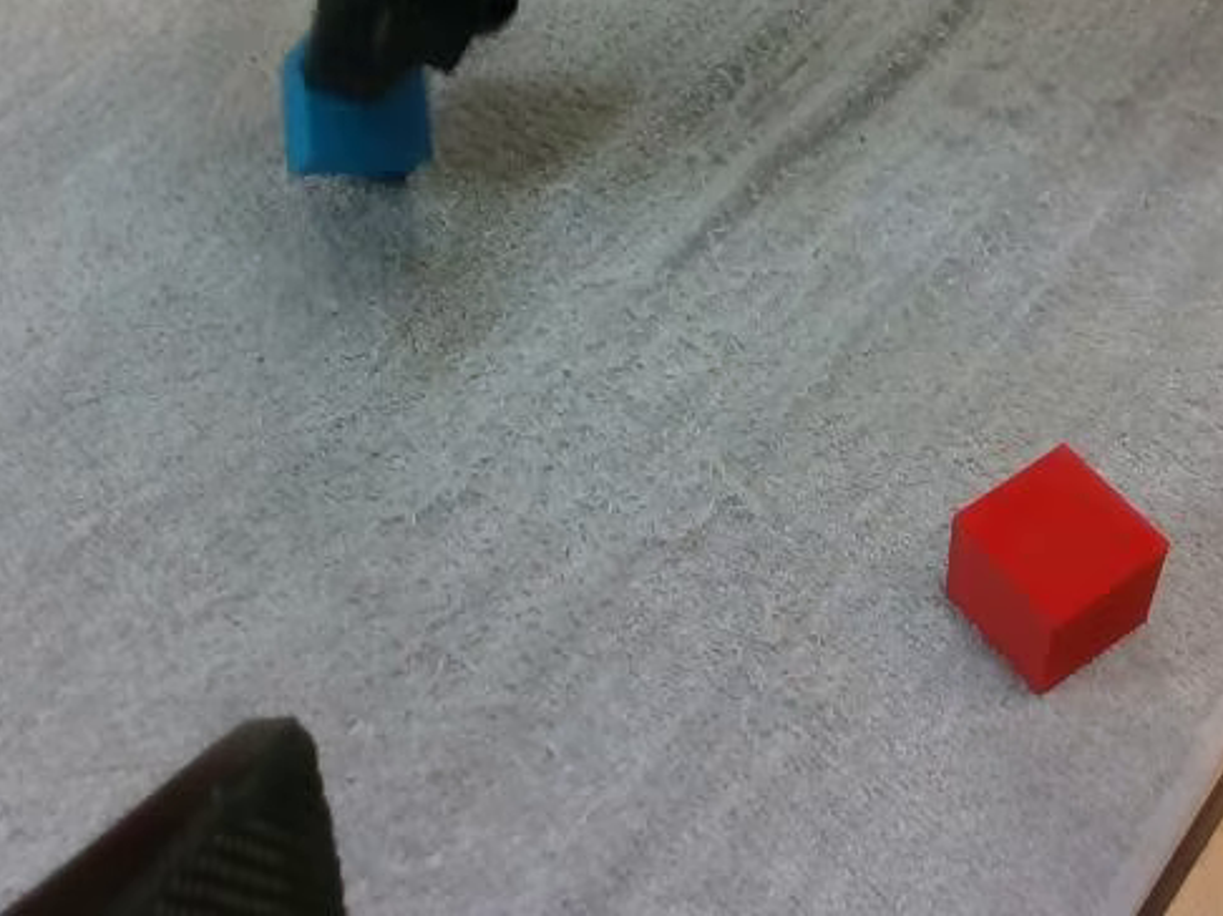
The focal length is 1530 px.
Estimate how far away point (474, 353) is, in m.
0.486
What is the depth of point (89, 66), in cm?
58.1
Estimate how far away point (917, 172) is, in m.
0.524
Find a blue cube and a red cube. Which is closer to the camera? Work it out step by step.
Blue cube: at (356, 124), depth ≈ 49.7 cm
Red cube: at (1053, 564), depth ≈ 38.5 cm
Depths: 38.5 < 49.7
Answer: red cube
